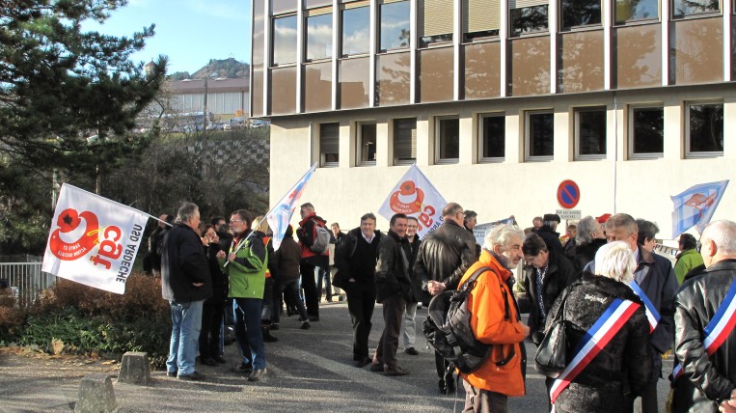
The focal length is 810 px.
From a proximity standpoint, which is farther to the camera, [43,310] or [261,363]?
[43,310]

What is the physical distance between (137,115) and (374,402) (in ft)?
28.0

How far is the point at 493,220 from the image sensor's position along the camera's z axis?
23.6 metres

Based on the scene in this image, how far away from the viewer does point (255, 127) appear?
5630 cm

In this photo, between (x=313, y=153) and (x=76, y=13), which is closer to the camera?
(x=76, y=13)

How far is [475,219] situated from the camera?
1251 centimetres

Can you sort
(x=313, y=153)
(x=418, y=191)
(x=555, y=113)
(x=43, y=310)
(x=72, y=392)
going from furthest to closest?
(x=313, y=153), (x=555, y=113), (x=418, y=191), (x=43, y=310), (x=72, y=392)

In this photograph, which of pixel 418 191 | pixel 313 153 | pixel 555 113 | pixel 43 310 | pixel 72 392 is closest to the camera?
pixel 72 392

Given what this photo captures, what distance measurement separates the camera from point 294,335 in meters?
12.4

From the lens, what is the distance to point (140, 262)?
92.0 ft

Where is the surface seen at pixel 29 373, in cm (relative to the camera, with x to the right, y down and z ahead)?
(-408, 202, 963)

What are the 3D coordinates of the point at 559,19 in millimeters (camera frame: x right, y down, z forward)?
(5407, -5254, 22927)

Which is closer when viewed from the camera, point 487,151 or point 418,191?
point 418,191

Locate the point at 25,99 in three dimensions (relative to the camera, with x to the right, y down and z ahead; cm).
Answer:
(-564, -175, 1330)

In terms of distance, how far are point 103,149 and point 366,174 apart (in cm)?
1229

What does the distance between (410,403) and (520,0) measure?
1771 centimetres

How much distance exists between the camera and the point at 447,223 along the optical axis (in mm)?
8199

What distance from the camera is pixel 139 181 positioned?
128ft

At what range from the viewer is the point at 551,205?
23.0 metres

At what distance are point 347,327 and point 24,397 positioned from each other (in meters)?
5.90

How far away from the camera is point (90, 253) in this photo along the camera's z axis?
961cm

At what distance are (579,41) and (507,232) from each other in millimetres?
18323

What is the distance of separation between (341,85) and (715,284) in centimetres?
2274
